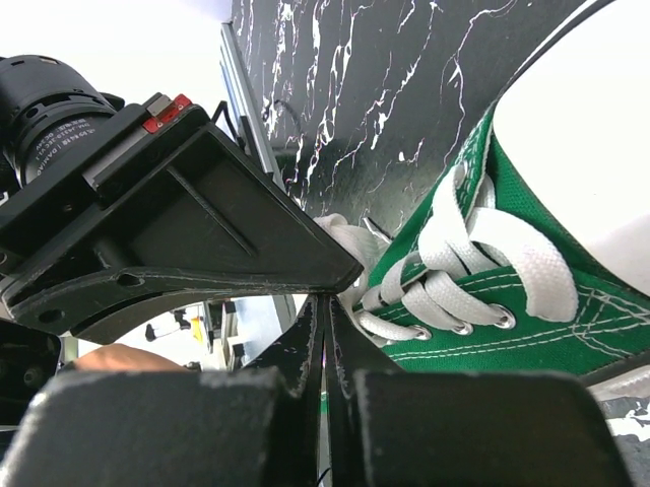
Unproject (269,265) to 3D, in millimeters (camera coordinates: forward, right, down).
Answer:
(143, -21, 6)

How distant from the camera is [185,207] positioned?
156mm

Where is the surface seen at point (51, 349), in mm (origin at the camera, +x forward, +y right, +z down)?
(188, -133, 49)

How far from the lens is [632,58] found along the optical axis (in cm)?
7.8

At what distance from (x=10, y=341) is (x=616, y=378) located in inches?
8.87

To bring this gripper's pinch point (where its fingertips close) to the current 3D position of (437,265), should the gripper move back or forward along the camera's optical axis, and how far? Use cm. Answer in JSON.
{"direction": "back", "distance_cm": 2.1}

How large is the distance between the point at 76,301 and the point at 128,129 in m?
0.066

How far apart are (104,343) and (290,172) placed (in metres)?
0.287

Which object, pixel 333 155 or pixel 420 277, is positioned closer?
pixel 420 277

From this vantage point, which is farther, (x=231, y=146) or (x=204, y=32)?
(x=204, y=32)

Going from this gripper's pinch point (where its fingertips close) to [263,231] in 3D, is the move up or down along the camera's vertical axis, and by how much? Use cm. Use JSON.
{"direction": "up", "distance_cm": 2.5}

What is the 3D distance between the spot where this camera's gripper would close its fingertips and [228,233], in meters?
0.044

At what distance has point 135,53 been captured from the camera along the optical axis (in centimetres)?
68.3

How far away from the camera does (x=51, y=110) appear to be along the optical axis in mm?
176

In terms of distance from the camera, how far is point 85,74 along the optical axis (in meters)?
0.688

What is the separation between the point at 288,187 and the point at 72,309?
0.309 meters

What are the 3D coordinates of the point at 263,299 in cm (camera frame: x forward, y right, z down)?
(63.0, -10.4, 8.2)

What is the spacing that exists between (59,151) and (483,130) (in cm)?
16.2

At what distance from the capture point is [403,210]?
235 millimetres

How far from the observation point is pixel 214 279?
14.2cm

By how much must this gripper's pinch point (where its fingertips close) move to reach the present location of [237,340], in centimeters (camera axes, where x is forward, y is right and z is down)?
(81.5, -22.1, 20.6)

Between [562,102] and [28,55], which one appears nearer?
[562,102]

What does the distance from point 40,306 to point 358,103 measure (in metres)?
0.214

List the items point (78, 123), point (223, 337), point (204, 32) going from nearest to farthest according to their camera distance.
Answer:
1. point (78, 123)
2. point (204, 32)
3. point (223, 337)

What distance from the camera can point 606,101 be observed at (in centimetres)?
8.3

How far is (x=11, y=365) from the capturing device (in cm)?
17.2

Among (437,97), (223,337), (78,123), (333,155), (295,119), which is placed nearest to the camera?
(78,123)
